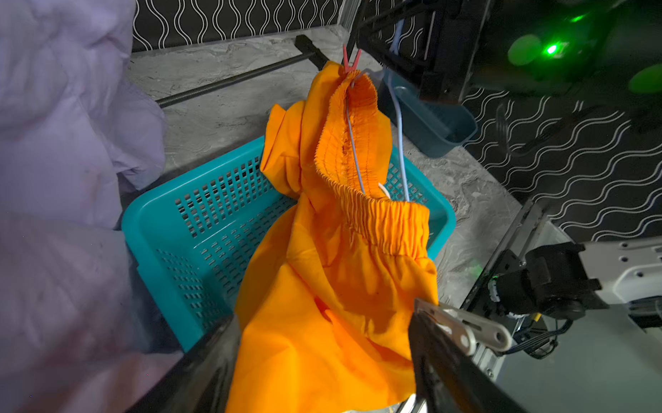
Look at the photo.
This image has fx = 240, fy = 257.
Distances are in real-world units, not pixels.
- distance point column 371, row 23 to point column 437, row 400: 11 inches.
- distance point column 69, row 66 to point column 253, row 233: 10 inches.
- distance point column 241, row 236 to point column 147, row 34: 17 inches.
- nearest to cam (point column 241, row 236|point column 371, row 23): Point column 371, row 23.
